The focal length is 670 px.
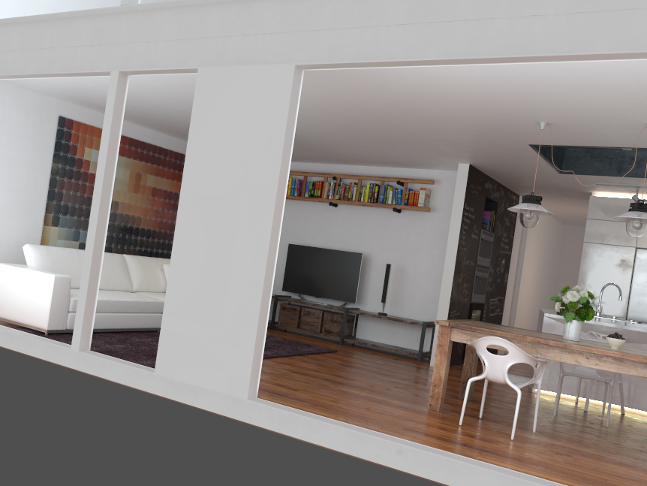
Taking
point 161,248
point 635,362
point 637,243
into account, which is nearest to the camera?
point 635,362

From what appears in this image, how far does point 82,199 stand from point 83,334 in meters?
3.64

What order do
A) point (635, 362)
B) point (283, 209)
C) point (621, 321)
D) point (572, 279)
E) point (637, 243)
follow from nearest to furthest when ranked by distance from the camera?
point (283, 209), point (635, 362), point (621, 321), point (637, 243), point (572, 279)

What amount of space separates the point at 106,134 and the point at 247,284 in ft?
5.69

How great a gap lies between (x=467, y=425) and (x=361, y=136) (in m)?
3.53

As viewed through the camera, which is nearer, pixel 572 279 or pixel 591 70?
pixel 591 70

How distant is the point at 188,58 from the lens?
4.73m

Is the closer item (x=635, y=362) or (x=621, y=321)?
(x=635, y=362)

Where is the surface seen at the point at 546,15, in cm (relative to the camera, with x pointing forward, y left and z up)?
(349, -116, 118)

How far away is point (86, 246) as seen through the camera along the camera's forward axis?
493 cm

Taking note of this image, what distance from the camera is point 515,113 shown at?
5.50m

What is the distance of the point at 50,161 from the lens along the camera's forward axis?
770 centimetres

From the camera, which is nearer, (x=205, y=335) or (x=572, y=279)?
(x=205, y=335)

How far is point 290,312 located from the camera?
31.1 feet

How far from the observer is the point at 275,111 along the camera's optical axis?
418cm

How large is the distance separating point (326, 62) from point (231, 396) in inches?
85.7

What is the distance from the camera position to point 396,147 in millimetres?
7747

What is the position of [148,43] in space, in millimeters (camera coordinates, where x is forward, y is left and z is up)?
(4945, 1297, 1470)

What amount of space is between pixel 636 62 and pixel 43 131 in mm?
6188

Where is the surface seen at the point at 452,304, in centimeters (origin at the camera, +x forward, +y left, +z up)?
(817, -158, -76)

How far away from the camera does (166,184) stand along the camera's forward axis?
9317 millimetres

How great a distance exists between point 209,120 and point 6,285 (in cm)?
341

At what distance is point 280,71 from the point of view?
13.8 ft
